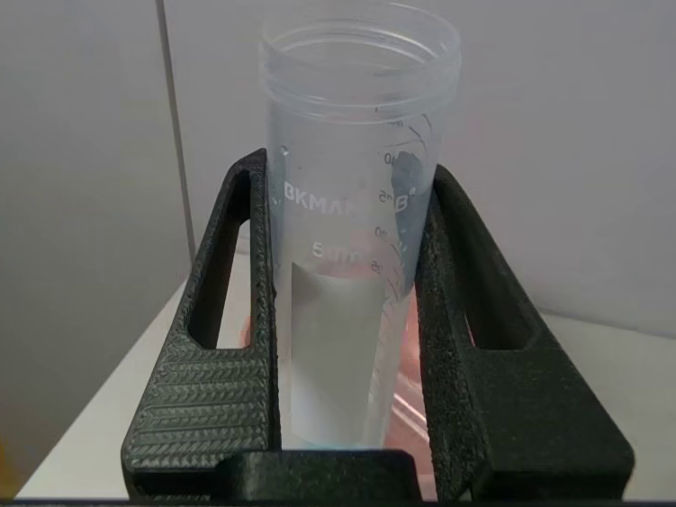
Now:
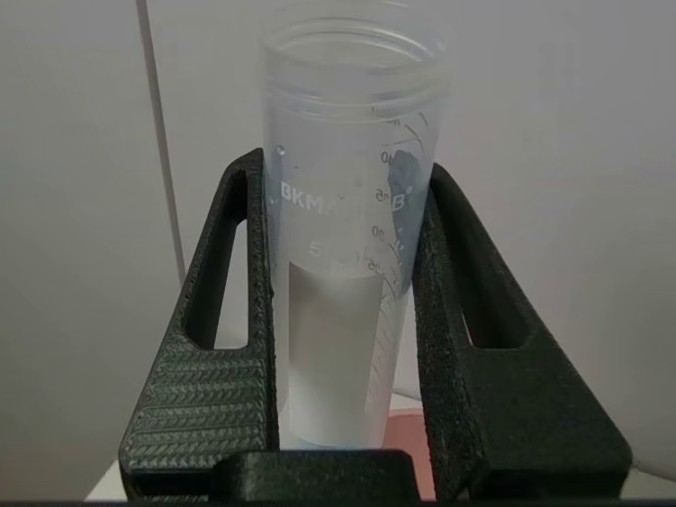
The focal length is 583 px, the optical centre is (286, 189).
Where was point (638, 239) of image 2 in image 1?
[498, 140]
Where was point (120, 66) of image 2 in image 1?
[140, 38]
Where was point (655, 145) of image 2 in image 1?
[501, 76]
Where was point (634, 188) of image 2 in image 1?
[492, 105]
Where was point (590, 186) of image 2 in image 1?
[466, 106]
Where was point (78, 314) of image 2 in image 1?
[95, 246]
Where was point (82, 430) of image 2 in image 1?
[92, 355]
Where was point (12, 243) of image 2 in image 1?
[39, 190]
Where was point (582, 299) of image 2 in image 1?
[469, 186]
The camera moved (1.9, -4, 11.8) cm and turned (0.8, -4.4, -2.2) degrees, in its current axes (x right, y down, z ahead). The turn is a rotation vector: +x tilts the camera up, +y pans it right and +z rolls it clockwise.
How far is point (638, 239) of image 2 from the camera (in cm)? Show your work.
Same point in image 1: (498, 140)
Lens distortion: small
Corrected for the turn = (498, 140) rotated by (-0.8, 4.4, 2.2) degrees = (552, 156)
Shift in x = 552 - 638 = -86 px
Pixels from centre = 552 - 286 = 266 px
Depth = (focal length * move right - pixels from centre * move ahead) / shift = (583 * 1.9 - 266 * 11.8) / (-86) = (1107.7 - 3138.8) / (-86) = -2031.1 / (-86) = 23.6 cm
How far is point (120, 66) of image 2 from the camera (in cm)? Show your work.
Same point in image 1: (140, 38)
Lens distortion: small
Corrected for the turn = (140, 38) rotated by (-0.8, 4.4, 2.2) degrees = (193, 44)
Shift in x = 193 - 120 = 73 px
Pixels from centre = 193 - 286 = -93 px
Depth = (focal length * move right - pixels from centre * move ahead) / shift = (583 * 1.9 - (-93) * 11.8) / 73 = (1107.7 - (-1097.4)) / 73 = 2205.1 / 73 = 30.2 cm
